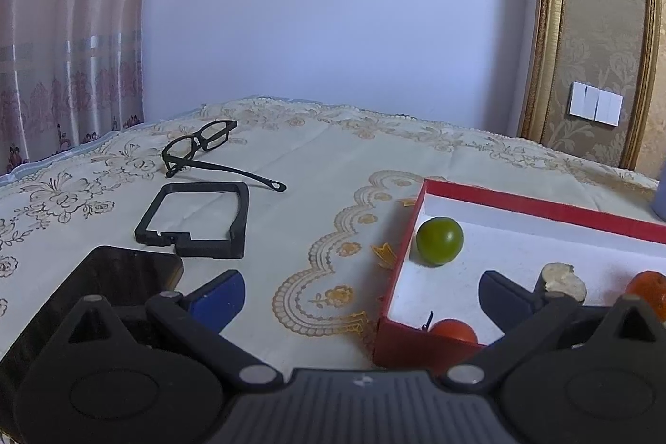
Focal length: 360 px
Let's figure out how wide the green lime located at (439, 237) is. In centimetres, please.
Approx. 3.5cm

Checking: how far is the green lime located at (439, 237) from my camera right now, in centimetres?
Approx. 24.5cm

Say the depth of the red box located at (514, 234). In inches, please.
Approx. 11.9in

